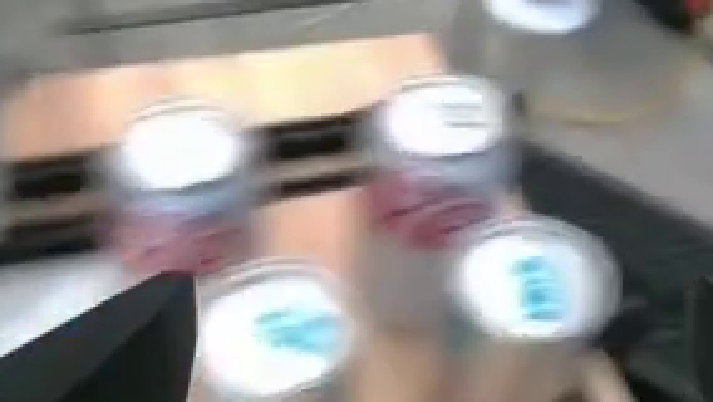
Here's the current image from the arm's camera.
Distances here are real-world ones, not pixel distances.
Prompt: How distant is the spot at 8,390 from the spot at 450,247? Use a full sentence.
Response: A straight line from the spot at 450,247 to the spot at 8,390 would be 30.0 cm long.

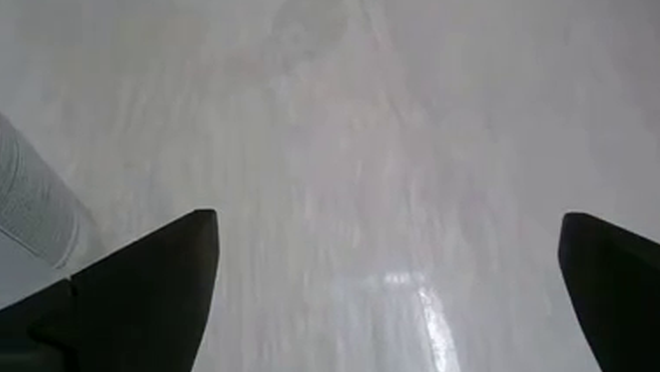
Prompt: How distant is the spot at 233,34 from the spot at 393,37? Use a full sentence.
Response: A straight line from the spot at 393,37 to the spot at 233,34 would be 9.6 cm long.

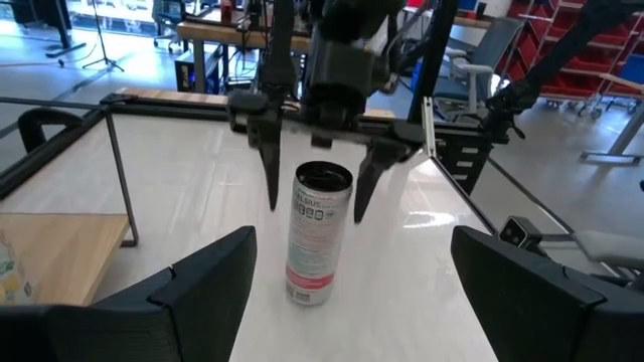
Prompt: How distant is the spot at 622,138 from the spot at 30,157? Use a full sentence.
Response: A straight line from the spot at 30,157 to the spot at 622,138 would be 453.6 cm long.

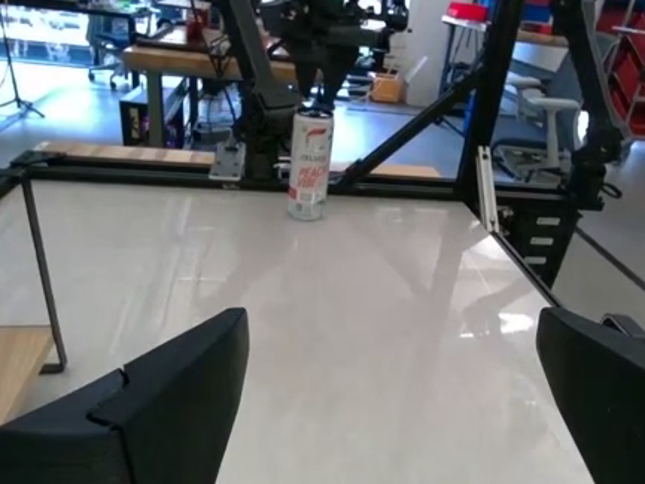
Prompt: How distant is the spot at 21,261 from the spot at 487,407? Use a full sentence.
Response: A straight line from the spot at 487,407 to the spot at 21,261 would be 53.0 cm long.

